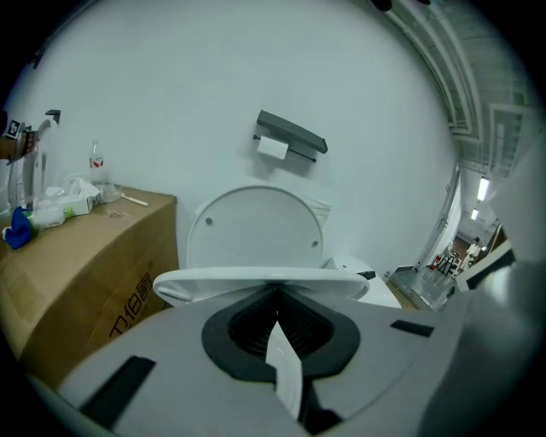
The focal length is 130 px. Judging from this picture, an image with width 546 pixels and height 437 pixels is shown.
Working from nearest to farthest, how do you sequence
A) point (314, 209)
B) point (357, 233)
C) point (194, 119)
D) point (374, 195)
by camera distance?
point (314, 209), point (194, 119), point (374, 195), point (357, 233)

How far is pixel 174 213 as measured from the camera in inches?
19.27

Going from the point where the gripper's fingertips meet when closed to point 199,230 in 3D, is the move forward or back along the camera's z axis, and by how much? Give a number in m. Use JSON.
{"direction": "forward", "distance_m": 0.156}

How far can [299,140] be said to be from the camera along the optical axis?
0.425m

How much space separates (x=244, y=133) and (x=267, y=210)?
367mm

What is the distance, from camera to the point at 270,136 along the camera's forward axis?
425 mm

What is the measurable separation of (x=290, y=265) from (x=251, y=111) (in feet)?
1.852

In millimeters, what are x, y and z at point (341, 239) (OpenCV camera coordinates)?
(429, 130, 768)

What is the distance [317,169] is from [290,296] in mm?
591

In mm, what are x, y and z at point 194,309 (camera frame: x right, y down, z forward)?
(-49, 55, 62)

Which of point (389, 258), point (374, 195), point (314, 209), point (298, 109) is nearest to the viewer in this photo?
point (314, 209)

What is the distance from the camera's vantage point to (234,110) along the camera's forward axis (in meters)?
0.396

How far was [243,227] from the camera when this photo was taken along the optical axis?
287 mm

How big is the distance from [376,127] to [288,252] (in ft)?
2.696

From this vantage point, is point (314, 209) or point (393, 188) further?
point (393, 188)

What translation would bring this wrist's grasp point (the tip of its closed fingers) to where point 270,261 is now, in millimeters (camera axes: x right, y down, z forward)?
(-18, 57, 214)

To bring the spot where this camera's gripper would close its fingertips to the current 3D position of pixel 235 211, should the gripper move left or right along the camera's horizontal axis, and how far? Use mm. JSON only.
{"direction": "left", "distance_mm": 93}

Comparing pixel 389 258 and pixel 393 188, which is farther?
pixel 389 258

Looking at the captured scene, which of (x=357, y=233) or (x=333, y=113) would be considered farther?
(x=357, y=233)

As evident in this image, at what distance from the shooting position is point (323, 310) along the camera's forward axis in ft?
0.208

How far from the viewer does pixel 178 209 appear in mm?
506

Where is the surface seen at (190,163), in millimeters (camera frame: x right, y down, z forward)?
(-340, -226, 445)

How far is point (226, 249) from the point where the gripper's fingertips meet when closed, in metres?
0.220

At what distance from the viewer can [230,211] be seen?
0.892 feet

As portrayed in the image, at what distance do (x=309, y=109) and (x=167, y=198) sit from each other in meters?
0.700

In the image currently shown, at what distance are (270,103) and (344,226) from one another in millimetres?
742

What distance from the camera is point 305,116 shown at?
452 millimetres
